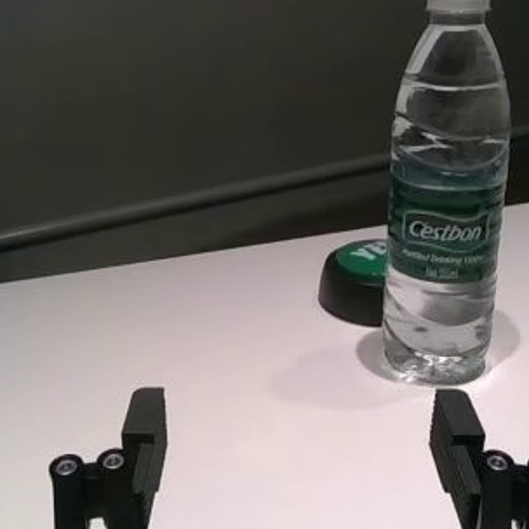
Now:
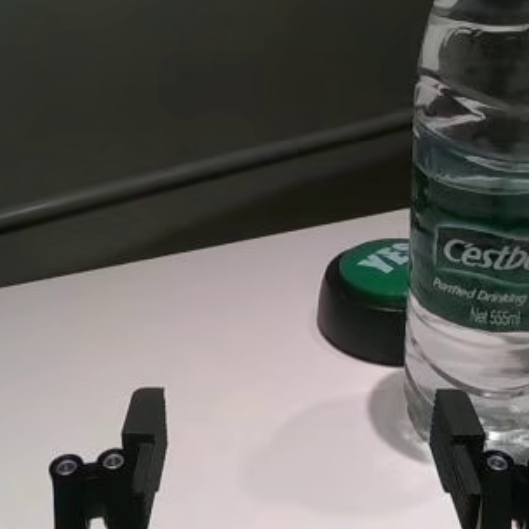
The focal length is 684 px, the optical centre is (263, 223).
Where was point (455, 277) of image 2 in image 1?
[416, 247]
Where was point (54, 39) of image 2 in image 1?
[89, 79]
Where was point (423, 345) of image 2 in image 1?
[396, 297]
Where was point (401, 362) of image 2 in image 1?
[381, 322]
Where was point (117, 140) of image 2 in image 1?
[136, 167]
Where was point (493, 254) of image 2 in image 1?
[440, 230]
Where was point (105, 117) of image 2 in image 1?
[127, 147]
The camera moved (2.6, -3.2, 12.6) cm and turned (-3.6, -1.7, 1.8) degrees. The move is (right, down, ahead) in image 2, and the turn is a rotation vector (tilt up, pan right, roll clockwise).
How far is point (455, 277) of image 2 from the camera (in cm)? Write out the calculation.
Same point in image 1: (416, 247)
Lens distortion: small
With the camera's turn undone = (416, 247) rotated by (3.6, 1.7, -1.8) degrees = (437, 199)
Shift in y = 199 - 277 = -78 px
Pixels from centre = 199 - 223 = -24 px
Depth = (focal length · move down - pixels from centre · move ahead) / shift = (684 · (-3.2) - (-24) · 12.6) / (-78) = (-2188.8 - (-302.4)) / (-78) = -1886.4 / (-78) = 24.2 cm
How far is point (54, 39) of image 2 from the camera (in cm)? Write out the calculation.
Same point in image 1: (89, 79)
Lens distortion: small
With the camera's turn undone = (89, 79) rotated by (3.6, 1.7, -1.8) degrees = (103, 40)
Shift in x = 103 - 54 = 49 px
Pixels from centre = 103 - 263 = -160 px
Depth = (focal length · move right - pixels from centre · move ahead) / shift = (684 · 2.6 - (-160) · 12.6) / 49 = (1778.4 - (-2016)) / 49 = 3794.4 / 49 = 77.4 cm
